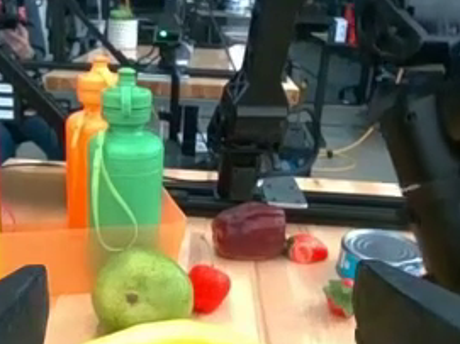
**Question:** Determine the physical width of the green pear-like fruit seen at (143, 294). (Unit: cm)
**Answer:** 7.6

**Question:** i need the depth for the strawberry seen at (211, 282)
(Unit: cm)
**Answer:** 49.0

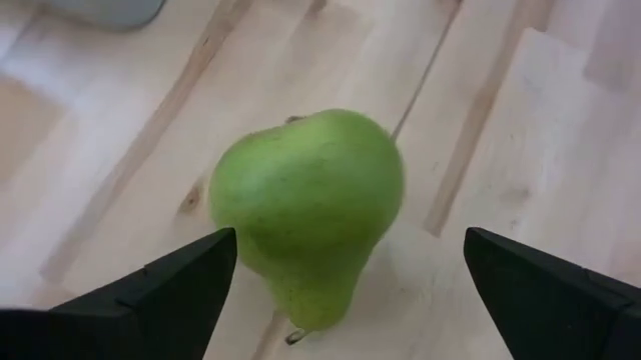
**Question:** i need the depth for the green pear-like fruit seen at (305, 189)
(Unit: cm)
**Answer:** 10.7

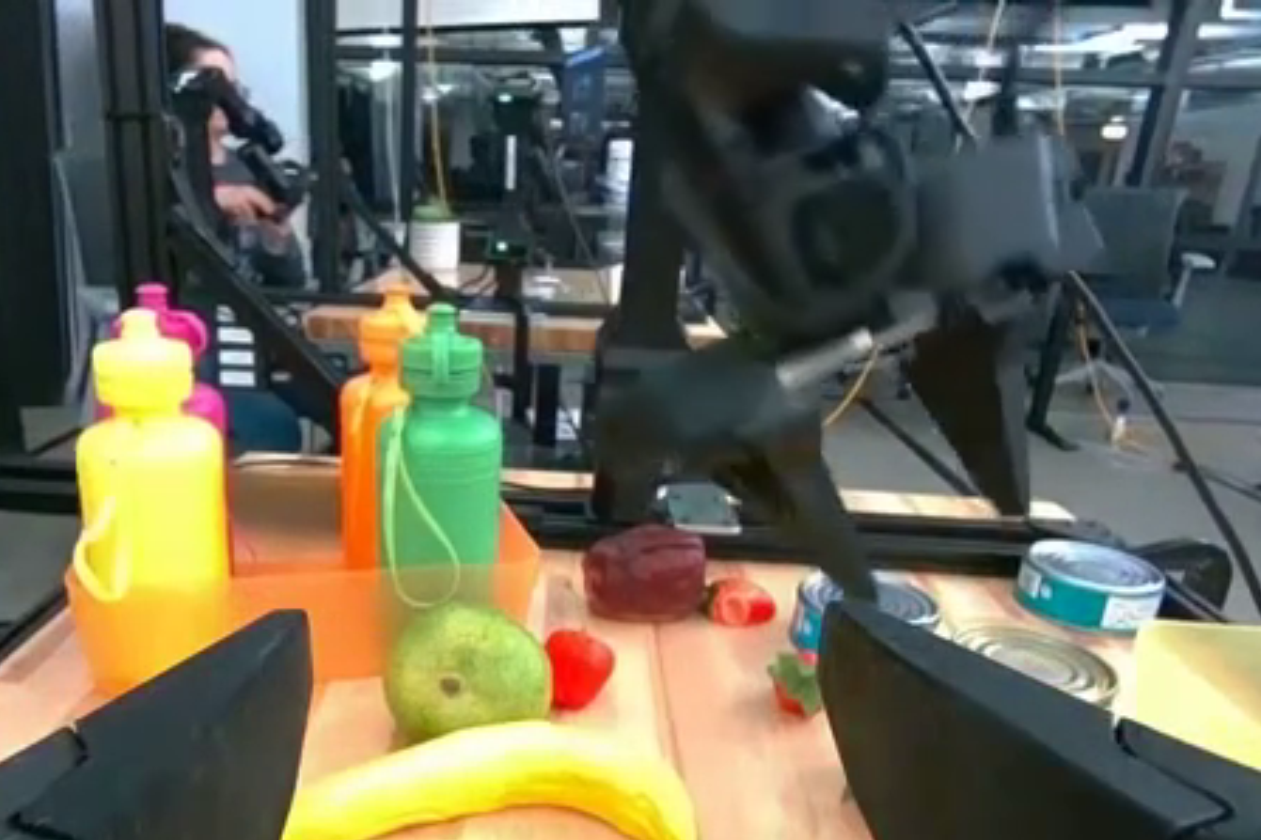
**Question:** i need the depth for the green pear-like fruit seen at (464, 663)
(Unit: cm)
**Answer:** 42.4

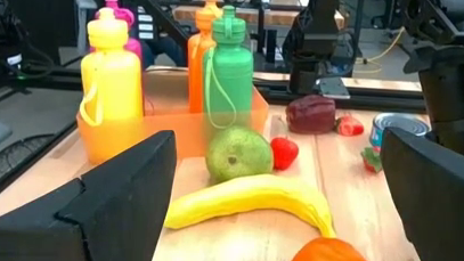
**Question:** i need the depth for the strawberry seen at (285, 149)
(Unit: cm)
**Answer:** 49.0

